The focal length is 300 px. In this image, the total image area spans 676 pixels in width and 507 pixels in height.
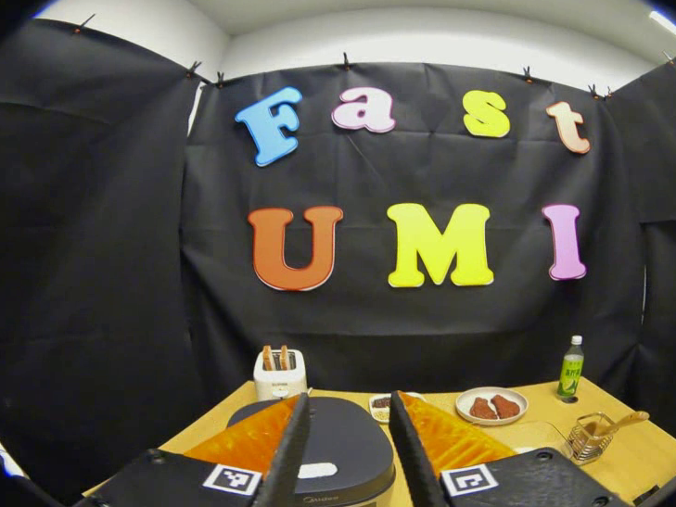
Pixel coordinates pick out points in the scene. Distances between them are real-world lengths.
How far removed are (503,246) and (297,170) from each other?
78.9 cm

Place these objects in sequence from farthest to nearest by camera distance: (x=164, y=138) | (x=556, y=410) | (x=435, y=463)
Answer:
(x=164, y=138)
(x=556, y=410)
(x=435, y=463)

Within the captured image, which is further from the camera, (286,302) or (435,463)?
(286,302)

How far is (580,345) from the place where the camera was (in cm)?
57.8

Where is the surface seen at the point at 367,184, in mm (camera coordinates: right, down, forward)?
(100, -270, 994)

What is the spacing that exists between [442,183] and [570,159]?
590 mm

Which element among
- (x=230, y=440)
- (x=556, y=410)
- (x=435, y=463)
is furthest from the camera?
(x=556, y=410)

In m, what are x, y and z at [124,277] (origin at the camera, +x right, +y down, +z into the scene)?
(-0.712, 0.079, 0.794)

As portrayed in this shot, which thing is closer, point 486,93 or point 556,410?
point 556,410

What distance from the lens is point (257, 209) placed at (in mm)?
1037

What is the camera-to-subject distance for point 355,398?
2.574 ft

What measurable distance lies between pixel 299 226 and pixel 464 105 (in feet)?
2.720

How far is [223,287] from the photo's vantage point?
1.001 metres

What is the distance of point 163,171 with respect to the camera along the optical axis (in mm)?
931

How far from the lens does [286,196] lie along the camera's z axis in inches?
40.40

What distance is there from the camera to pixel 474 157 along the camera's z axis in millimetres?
934

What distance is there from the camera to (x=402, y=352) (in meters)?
0.920

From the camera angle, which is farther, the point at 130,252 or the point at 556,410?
the point at 130,252

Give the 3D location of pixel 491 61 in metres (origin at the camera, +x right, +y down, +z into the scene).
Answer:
(0.676, -1.033, 0.955)

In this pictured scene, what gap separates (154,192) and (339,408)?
98.3cm

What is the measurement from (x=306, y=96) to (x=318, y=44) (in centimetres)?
45.1

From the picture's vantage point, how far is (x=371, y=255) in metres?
0.970

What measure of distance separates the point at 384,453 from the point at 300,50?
1675mm
